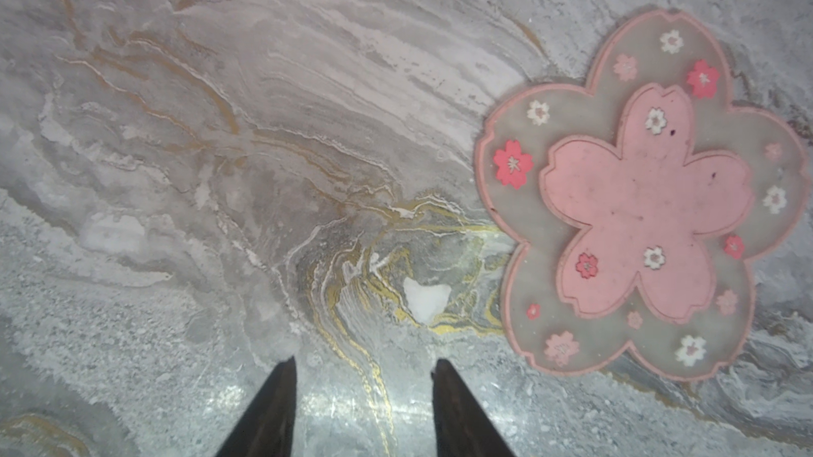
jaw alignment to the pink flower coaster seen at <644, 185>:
4.9 inches to the right, then 0.7 inches up.
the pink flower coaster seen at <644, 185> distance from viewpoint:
5.9 inches.
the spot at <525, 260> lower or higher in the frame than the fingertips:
Higher.
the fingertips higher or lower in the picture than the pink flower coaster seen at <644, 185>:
Lower.
